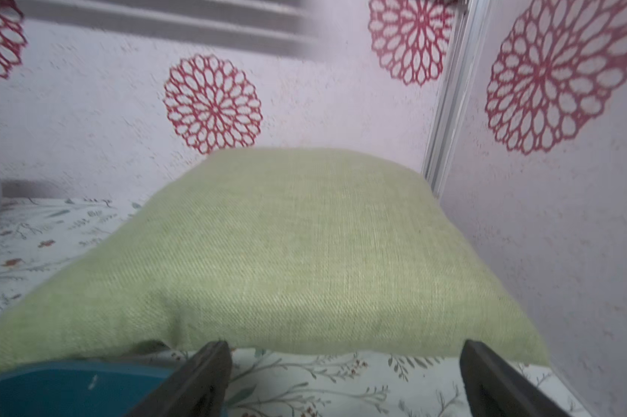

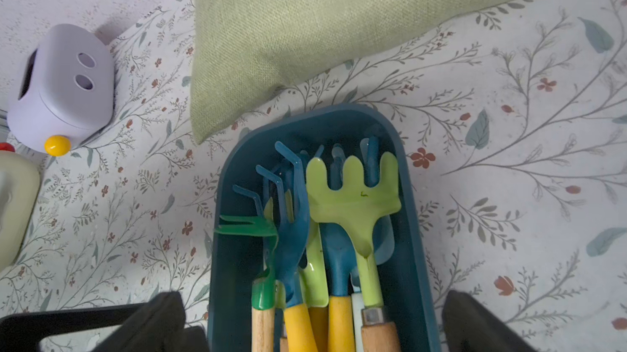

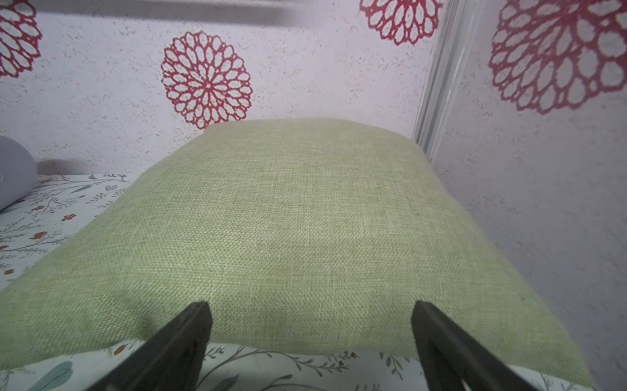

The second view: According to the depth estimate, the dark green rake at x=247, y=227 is 0.236 m from the camera.
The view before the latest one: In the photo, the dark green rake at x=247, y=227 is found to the left of the gripper.
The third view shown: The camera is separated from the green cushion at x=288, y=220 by 0.165 m.
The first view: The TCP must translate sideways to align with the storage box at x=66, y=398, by 0.173 m left.
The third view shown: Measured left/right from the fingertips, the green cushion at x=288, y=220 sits 0.018 m left.
